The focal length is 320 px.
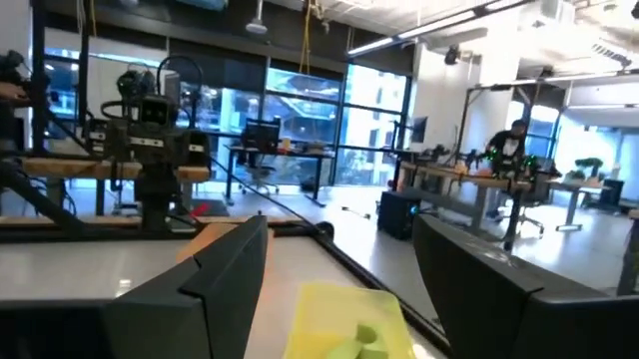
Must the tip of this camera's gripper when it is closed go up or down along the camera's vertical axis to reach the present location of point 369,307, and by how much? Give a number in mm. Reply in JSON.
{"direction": "down", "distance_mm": 153}

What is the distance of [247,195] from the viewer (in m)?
4.485

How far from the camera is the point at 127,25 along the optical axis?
4.139 metres

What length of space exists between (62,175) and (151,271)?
133.9cm

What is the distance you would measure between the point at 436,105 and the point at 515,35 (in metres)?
1.354

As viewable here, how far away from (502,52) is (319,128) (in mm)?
2940

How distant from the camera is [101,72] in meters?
4.112

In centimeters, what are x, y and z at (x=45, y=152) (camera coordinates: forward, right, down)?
(160.0, -135.6, -13.7)

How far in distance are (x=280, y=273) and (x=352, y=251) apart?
8.257 feet

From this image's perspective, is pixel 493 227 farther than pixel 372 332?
Yes

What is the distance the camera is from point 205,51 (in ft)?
14.615

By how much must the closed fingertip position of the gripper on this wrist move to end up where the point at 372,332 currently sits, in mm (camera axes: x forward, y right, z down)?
(322, 62, 185)

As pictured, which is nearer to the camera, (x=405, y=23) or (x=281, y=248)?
(x=281, y=248)

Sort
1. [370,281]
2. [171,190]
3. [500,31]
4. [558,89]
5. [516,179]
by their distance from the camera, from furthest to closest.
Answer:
1. [558,89]
2. [500,31]
3. [516,179]
4. [171,190]
5. [370,281]

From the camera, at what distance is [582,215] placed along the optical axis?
486.1 centimetres

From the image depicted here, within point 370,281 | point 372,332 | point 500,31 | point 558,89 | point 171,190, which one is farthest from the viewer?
point 558,89

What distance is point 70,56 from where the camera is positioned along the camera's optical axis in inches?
152.68

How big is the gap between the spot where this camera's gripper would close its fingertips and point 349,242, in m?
3.257

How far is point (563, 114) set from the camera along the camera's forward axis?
5005 mm

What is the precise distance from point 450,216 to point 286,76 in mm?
3014

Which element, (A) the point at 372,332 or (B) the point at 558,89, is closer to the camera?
(A) the point at 372,332

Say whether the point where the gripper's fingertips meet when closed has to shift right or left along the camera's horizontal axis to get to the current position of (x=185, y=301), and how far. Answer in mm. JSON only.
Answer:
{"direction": "left", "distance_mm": 34}

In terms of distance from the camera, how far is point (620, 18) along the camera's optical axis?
377.1 centimetres

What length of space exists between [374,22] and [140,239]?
488.6cm

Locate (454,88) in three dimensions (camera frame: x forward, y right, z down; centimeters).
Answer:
(507.3, 213.5, -143.1)

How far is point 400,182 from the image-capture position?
4418 millimetres

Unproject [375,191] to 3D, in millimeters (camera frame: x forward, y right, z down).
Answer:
(5167, 911, 195)
